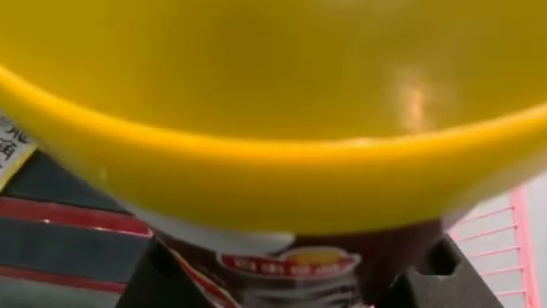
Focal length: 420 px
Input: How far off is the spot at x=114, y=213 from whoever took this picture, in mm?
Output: 688
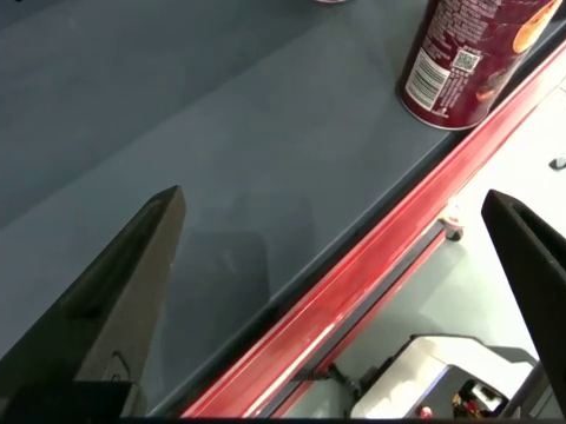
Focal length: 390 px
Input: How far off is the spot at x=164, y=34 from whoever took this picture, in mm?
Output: 296
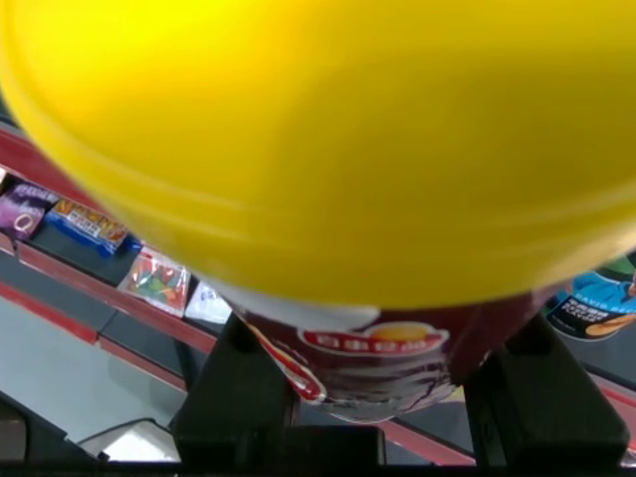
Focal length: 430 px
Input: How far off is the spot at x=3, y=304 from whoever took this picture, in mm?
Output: 1241
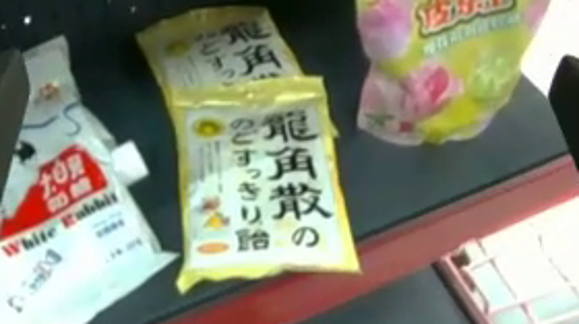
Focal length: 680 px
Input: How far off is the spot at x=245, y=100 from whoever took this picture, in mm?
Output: 580
